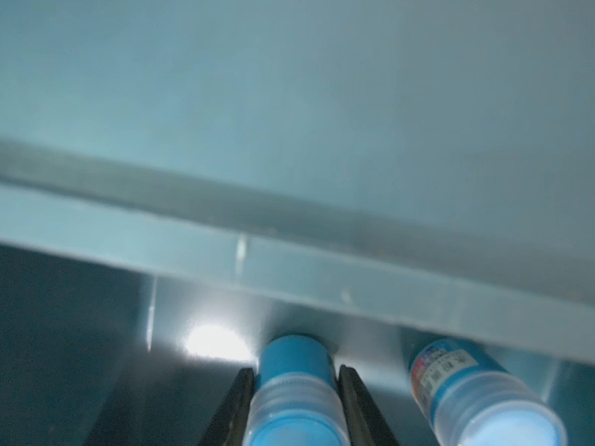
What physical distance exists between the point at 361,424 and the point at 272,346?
0.044 m

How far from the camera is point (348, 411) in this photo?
0.073 meters

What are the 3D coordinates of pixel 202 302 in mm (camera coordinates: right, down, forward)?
(-40, 31, 103)

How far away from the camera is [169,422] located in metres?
0.107

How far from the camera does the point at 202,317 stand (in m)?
0.103

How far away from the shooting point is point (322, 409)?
7.3cm

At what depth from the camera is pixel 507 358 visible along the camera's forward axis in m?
0.108

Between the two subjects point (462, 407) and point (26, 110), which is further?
point (462, 407)

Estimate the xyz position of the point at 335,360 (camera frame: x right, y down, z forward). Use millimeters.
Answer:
(17, 56, 107)

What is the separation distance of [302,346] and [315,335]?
12 mm

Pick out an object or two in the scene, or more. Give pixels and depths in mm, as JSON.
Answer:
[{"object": "light blue paint can", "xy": [296, 354], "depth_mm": 91}]

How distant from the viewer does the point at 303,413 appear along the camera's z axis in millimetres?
71

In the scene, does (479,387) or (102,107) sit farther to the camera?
(479,387)

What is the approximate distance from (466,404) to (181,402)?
0.363ft

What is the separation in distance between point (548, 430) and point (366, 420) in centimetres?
5.9

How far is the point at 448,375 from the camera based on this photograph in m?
0.088

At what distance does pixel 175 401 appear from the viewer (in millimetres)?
107
